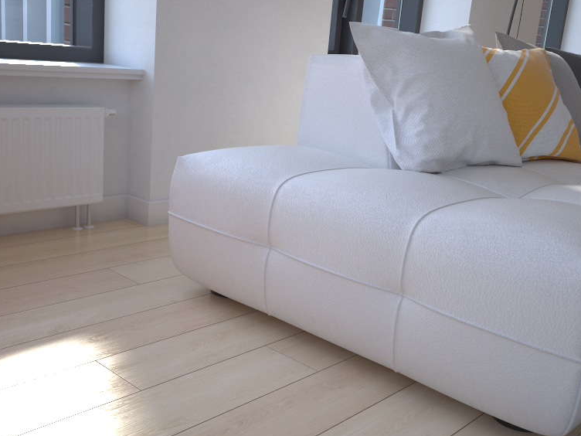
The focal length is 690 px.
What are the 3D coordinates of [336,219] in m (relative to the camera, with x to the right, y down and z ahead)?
(0.11, 0.00, 1.60)

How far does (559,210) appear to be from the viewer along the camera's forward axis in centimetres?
155

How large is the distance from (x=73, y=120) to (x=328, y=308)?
1306 millimetres

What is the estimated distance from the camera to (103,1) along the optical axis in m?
2.76

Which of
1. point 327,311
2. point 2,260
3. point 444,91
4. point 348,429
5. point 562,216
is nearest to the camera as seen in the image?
point 348,429

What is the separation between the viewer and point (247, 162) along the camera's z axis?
187 centimetres

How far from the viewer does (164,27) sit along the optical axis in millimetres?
2587

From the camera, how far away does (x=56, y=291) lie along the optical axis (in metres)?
1.98

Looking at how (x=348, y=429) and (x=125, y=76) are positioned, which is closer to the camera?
(x=348, y=429)

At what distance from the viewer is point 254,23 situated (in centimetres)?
291

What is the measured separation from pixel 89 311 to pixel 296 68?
1704mm

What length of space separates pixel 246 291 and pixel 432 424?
631mm

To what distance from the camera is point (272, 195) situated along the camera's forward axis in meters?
1.74

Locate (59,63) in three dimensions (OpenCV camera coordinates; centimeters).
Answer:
(-85, -57, 254)

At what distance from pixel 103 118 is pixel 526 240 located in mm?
1710

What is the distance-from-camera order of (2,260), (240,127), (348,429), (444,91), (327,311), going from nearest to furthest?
(348,429)
(327,311)
(444,91)
(2,260)
(240,127)

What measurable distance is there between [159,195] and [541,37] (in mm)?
4521

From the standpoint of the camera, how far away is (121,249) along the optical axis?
241 cm

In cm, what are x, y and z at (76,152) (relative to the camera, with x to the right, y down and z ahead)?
(-77, -23, 249)

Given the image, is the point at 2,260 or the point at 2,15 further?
the point at 2,15

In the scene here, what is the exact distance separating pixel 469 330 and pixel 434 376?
0.16 meters

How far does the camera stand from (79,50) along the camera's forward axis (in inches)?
107

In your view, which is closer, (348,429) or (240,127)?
(348,429)
